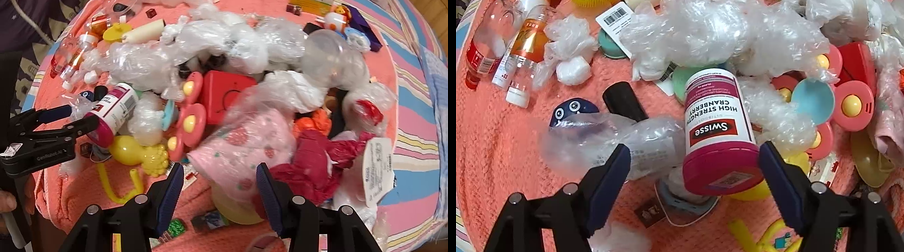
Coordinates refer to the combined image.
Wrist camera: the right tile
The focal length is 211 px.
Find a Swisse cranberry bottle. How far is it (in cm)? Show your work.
Pixel: (719, 117)
Edge pixels: (685, 137), (751, 126)
Apparent size = √((751 - 685)² + (137 - 126)²) = 67 px
Physical size ≈ 4.5 cm
Distance from the camera = focal length × physical size / apparent size = 211 × 4.5 / 67 = 14.2 cm
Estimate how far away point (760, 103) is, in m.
0.18
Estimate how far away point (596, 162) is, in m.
0.14
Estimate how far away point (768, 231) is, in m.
0.17
